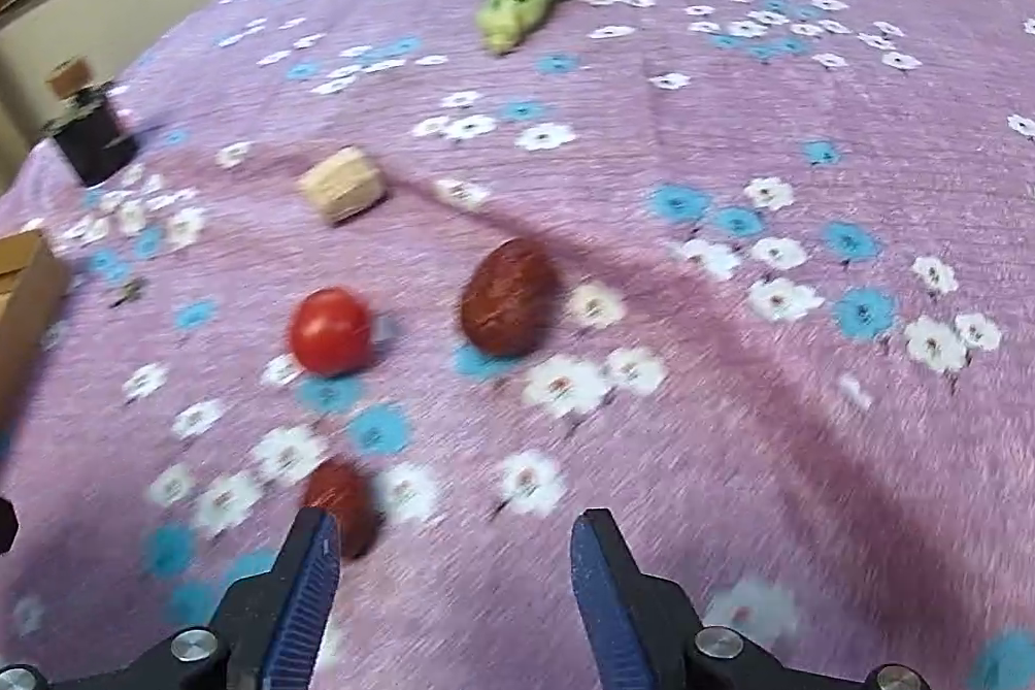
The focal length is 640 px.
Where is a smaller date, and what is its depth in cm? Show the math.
Position in the image: (345, 493)
Opposite edges: (317, 467), (375, 540)
Size in the image = sqrt((375 - 317)^2 + (540 - 467)^2) = 93 px
Real size: about 2.8 cm
Depth = focal length * real size / size in the image = 640 * 2.8 / 93 = 19.3 cm
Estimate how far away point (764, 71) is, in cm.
29.4
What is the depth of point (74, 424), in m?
0.250
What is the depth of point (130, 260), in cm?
32.1
